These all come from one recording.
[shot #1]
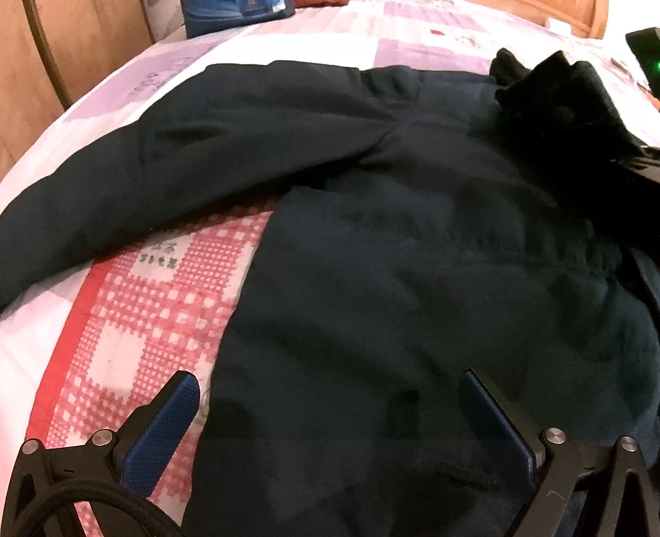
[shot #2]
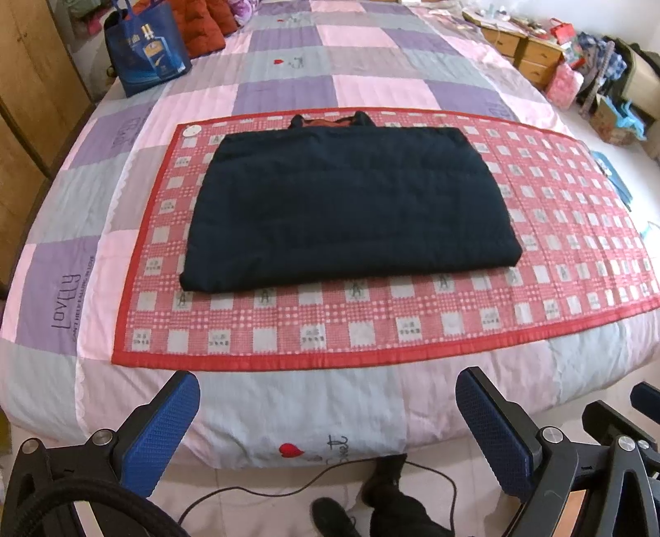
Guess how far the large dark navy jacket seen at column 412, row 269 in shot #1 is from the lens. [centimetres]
Estimated at 13.2 cm.
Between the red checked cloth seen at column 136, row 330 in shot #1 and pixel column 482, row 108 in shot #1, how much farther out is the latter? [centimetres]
Approximately 6.7 cm.
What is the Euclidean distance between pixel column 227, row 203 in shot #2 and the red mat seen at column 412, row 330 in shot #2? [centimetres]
Just about 41.5 cm.
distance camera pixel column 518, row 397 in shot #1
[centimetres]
Close to 10.1 cm.
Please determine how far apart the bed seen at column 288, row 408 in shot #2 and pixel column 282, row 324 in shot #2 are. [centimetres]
Roughly 14.0 cm in a straight line.
